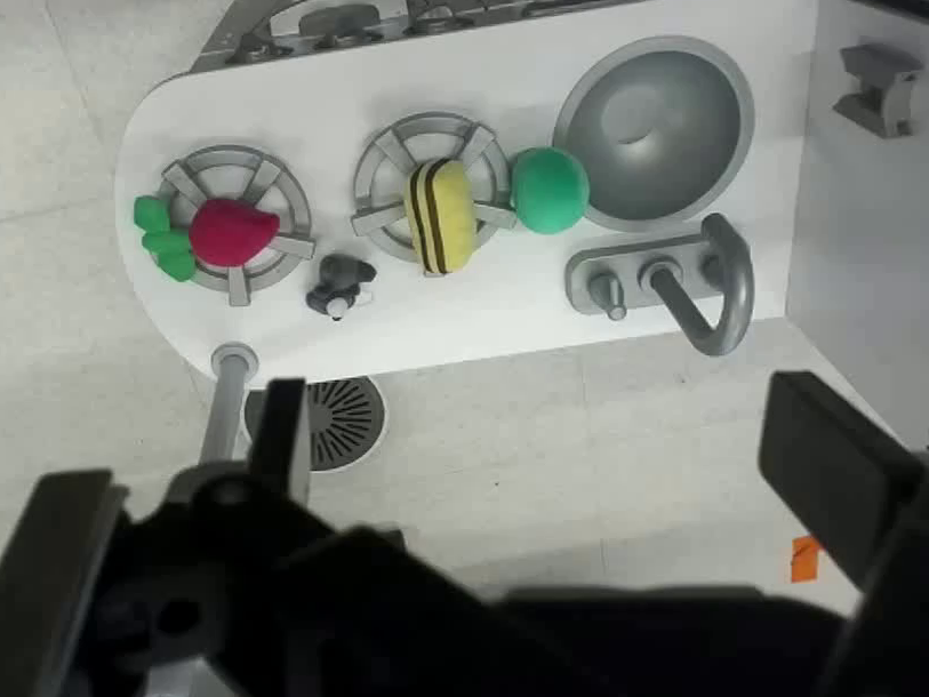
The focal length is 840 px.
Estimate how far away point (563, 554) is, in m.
1.685
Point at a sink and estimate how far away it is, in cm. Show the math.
Pixel: (664, 159)
Opposite edges: (620, 49), (697, 213)
Apparent span = √((697 − 620)² + (213 − 49)²) = 181 px
Actual span ≈ 15.6 cm
Distance from the camera = focal length × actual span ÷ apparent span = 840 × 15.6 ÷ 181 = 72.4 cm
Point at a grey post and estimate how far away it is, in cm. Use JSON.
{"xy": [229, 411], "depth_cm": 73.5}
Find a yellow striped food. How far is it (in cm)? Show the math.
Pixel: (441, 216)
Opposite edges: (430, 162), (452, 272)
Apparent span = √((452 − 430)² + (272 − 162)²) = 112 px
Actual span ≈ 8.7 cm
Distance from the camera = focal length × actual span ÷ apparent span = 840 × 8.7 ÷ 112 = 65.2 cm
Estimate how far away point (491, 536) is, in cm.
165.7
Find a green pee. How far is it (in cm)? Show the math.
Pixel: (550, 189)
Opposite edges: (549, 147), (549, 234)
Apparent span = 234 − 147 = 87 px
Actual span ≈ 6.9 cm
Distance from the camera = focal length × actual span ÷ apparent span = 840 × 6.9 ÷ 87 = 66.6 cm
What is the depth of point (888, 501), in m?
0.123
